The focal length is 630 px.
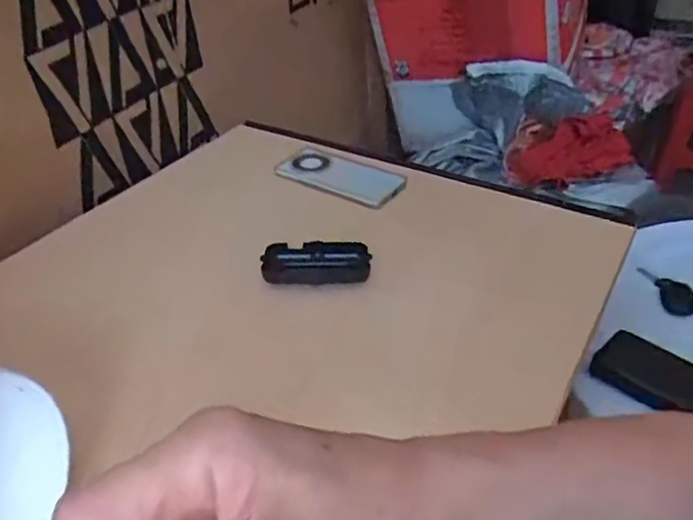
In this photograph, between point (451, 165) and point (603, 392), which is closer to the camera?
point (603, 392)

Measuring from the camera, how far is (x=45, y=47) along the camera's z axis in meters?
0.740

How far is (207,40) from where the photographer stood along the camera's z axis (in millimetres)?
1547

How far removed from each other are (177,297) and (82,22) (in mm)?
401

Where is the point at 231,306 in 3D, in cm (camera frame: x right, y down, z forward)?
(-17.5, 7.0, 96.1)

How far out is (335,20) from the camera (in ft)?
4.241

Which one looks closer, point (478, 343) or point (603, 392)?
point (603, 392)

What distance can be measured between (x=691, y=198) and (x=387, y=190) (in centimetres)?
185.6

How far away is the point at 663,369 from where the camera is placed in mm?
658

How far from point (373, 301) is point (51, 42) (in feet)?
1.642

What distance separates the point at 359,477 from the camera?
212 mm

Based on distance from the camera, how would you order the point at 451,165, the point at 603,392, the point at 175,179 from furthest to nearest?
the point at 451,165, the point at 175,179, the point at 603,392

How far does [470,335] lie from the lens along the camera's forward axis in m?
0.803

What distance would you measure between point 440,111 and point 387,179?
651 mm

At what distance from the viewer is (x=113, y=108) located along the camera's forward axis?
0.864 metres

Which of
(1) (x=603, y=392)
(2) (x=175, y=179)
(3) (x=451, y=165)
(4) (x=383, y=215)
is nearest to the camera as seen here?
(1) (x=603, y=392)

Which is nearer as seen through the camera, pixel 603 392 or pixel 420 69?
pixel 603 392

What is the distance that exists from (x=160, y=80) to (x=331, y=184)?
12.87 inches

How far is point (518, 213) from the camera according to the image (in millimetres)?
760

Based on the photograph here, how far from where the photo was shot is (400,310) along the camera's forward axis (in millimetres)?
816

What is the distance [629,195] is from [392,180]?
67.7 cm

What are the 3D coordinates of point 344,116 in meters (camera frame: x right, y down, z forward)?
(-0.004, -0.354, 1.549)

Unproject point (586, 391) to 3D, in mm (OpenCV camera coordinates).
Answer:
(250, 137, 656)
